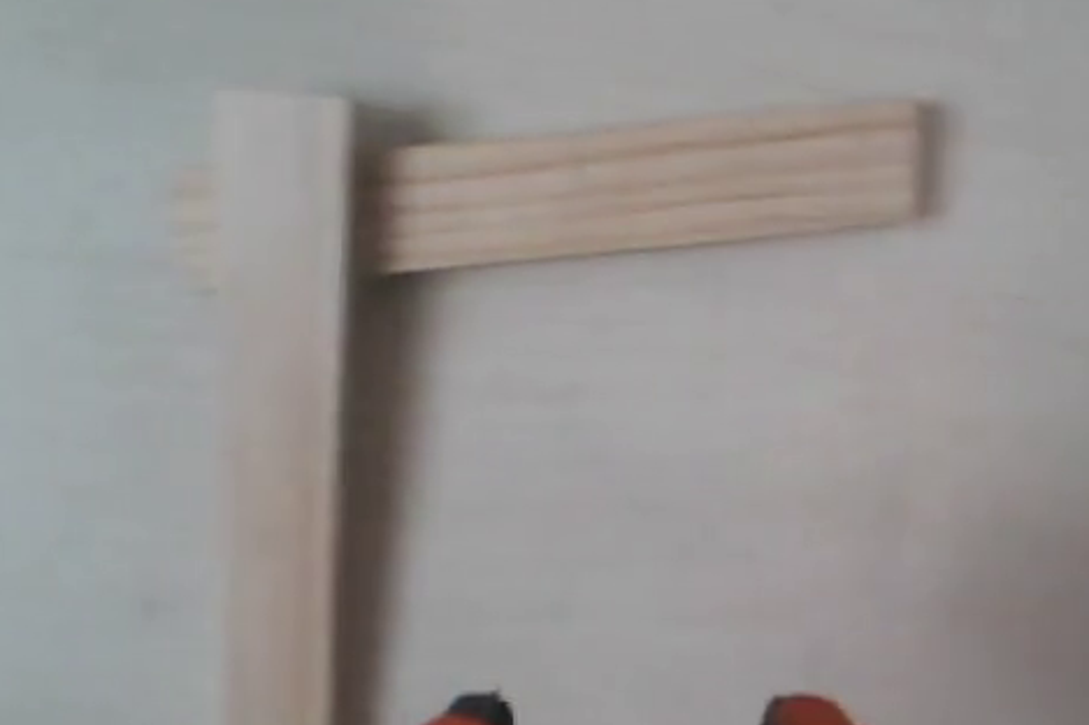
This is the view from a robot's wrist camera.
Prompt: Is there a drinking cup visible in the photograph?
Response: No, there is not.

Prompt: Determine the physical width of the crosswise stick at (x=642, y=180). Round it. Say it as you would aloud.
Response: two centimetres

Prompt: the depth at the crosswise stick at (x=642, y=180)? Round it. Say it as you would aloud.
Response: seventeen centimetres

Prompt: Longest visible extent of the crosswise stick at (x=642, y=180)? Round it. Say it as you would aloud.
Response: eight centimetres

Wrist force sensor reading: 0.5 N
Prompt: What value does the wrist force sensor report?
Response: The wrist force sensor reports 0.5 N.

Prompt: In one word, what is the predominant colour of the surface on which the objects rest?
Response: Grey

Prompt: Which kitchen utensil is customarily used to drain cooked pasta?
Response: A colander

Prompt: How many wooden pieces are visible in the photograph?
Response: There are two wooden pieces visible.

